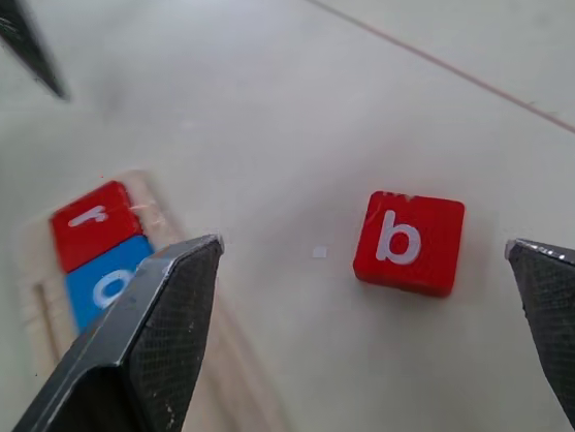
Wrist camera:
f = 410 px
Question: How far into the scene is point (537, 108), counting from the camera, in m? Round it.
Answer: The camera is 0.16 meters from point (537, 108).

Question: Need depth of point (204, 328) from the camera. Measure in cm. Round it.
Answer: Around 9 centimeters.

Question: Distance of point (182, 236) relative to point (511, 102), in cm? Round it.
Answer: Somewhere around 14 centimeters.

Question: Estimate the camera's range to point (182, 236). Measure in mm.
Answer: It's 157 millimeters away.

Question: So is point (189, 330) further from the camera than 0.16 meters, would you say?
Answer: no

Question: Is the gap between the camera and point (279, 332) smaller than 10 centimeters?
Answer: no

